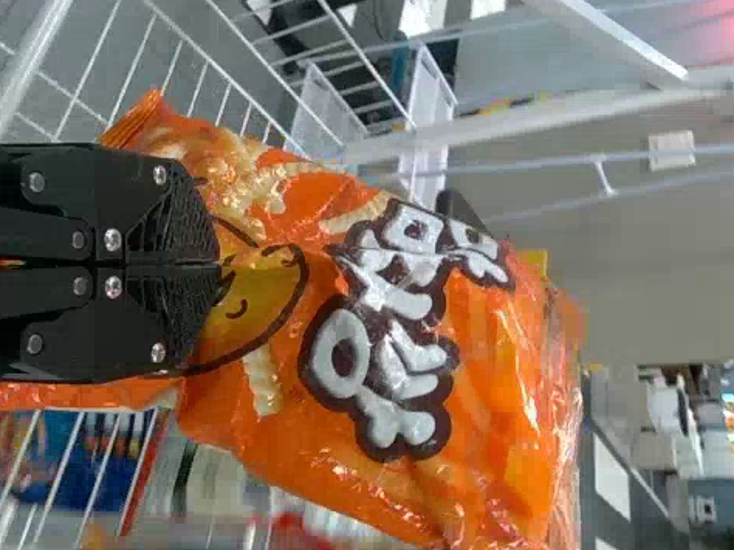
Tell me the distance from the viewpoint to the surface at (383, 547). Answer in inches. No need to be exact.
13 in
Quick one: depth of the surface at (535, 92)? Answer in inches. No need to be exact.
80 in
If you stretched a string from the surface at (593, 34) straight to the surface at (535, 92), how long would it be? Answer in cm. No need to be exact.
177 cm
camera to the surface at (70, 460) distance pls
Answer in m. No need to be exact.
0.41 m
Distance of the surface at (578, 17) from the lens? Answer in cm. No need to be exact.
37 cm
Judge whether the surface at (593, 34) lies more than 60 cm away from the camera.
no
